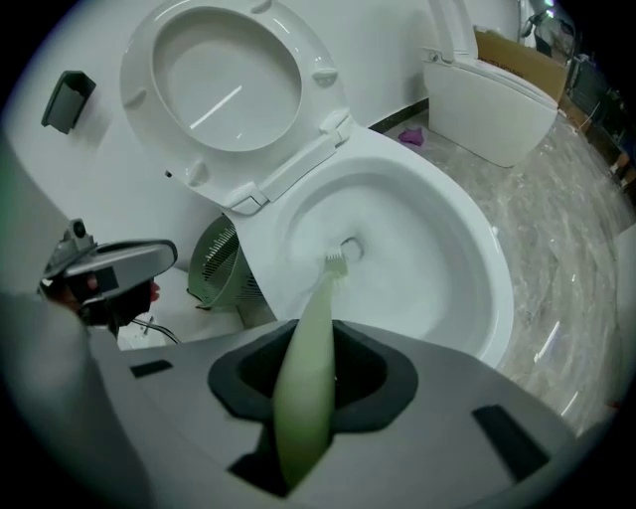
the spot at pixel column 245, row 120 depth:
0.22 meters
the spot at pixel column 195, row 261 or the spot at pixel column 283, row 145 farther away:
The spot at pixel column 195, row 261
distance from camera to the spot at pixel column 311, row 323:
0.10 meters
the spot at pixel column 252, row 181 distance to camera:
0.27 meters
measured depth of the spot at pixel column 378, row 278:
0.37 meters
